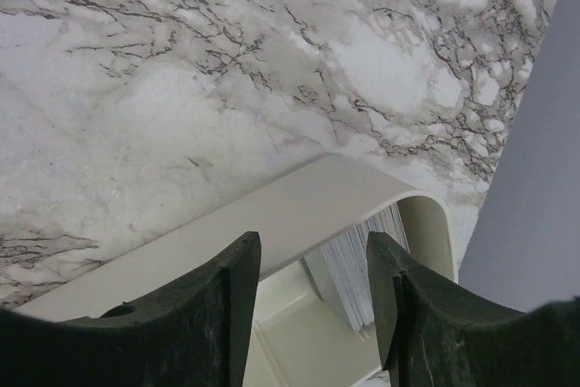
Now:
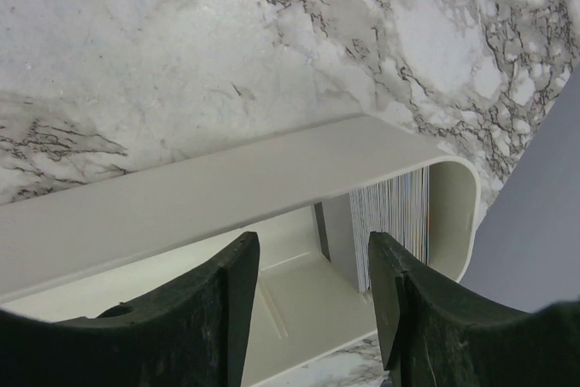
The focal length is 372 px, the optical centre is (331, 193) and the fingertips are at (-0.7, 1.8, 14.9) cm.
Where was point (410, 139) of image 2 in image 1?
[374, 175]
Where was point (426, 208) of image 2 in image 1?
[404, 241]
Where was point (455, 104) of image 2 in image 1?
[419, 121]
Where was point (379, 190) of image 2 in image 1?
[350, 236]
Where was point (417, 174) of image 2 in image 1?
[385, 213]
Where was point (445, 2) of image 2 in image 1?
[384, 29]
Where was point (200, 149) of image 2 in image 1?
[170, 225]
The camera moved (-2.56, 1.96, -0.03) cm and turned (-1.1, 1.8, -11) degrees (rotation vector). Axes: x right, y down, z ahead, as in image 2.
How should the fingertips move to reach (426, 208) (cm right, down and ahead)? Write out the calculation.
Same point in image 1: (404, 241)
Lens distortion: small
With the camera's turn undone = (404, 241) rotated by (1.1, -1.8, 11) degrees = (382, 245)
Parallax in x = 382 - 426 = -44 px
Pixels from centre = 382 - 331 = 51 px
Depth = (focal length * move right - pixels from centre * move ahead) / parallax = (372 * (-2.56) - 51 * (-0.03)) / (-44) = (-952.32 - (-1.53)) / (-44) = -950.79 / (-44) = 21.6 cm
Right of the camera = (x - centre x) * depth / focal length = (426 - 331) * 21.6 / 372 = 5.5 cm
Down from the camera = (y - centre y) * depth / focal length = (208 - 193) * 21.6 / 372 = 0.9 cm
From the fingertips = (right, down, depth) - fingertips = (5.5, 0.9, 21.6) - (-0.7, 1.8, 14.9) = (6.2, -0.9, 6.7) cm
Between the fingers? no
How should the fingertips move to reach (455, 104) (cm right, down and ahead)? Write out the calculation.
Same point in image 1: (419, 121)
Lens distortion: small
With the camera's turn undone = (419, 121) rotated by (1.1, -1.8, 11) degrees = (420, 131)
Parallax in x = 420 - 455 = -35 px
Pixels from centre = 420 - 331 = 89 px
Depth = (focal length * move right - pixels from centre * move ahead) / parallax = (372 * (-2.56) - 89 * (-0.03)) / (-35) = (-952.32 - (-2.67)) / (-35) = -949.65 / (-35) = 27.1 cm
Right of the camera = (x - centre x) * depth / focal length = (455 - 331) * 27.1 / 372 = 9.0 cm
Down from the camera = (y - centre y) * depth / focal length = (104 - 193) * 27.1 / 372 = -6.5 cm
From the fingertips = (right, down, depth) - fingertips = (9.0, -6.5, 27.1) - (-0.7, 1.8, 14.9) = (9.7, -8.3, 12.2) cm
Between the fingers? no
